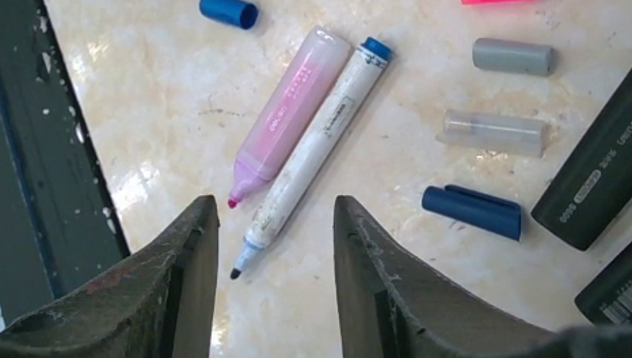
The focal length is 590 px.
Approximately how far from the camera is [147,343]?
2.80 inches

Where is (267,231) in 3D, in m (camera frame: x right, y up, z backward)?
(-0.024, -0.025, -0.290)

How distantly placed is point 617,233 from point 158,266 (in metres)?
0.19

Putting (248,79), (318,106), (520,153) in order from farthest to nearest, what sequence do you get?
(248,79) > (318,106) > (520,153)

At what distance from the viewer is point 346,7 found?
0.946ft

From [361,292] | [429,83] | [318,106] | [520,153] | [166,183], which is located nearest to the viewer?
[361,292]

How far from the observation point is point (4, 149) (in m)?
0.41

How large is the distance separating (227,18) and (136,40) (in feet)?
0.26

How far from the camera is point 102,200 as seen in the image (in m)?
0.36

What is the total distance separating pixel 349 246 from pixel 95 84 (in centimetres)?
30.8

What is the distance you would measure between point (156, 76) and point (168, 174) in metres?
0.06

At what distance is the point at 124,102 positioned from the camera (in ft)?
1.18

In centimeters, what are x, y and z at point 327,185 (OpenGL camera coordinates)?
(0.5, -0.3, -28.9)

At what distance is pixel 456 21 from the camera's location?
10.29 inches

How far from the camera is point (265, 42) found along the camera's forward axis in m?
0.31

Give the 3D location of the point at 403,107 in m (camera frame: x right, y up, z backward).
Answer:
(0.040, 0.033, -0.272)

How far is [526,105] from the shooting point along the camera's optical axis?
0.25m

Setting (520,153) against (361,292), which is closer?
(361,292)

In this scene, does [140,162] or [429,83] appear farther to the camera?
[140,162]

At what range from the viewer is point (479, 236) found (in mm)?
253

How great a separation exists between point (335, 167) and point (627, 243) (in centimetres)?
12.7

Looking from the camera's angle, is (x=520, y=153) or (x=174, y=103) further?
(x=174, y=103)

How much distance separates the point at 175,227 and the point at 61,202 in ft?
0.96
